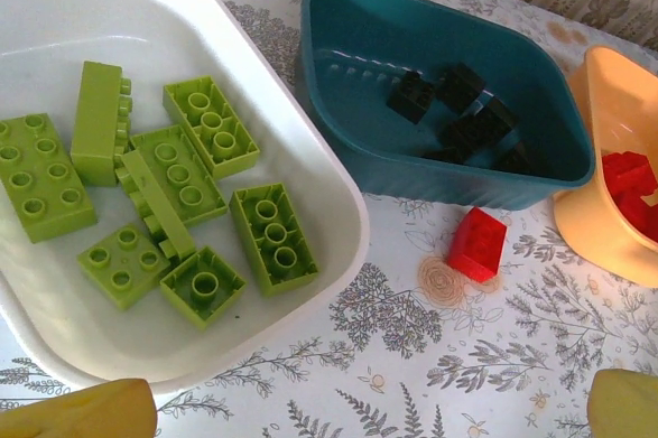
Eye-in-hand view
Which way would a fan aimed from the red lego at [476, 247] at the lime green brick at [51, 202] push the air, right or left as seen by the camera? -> Left
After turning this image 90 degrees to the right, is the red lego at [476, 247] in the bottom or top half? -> Bottom
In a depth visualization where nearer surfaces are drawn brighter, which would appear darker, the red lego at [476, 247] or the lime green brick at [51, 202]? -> The red lego
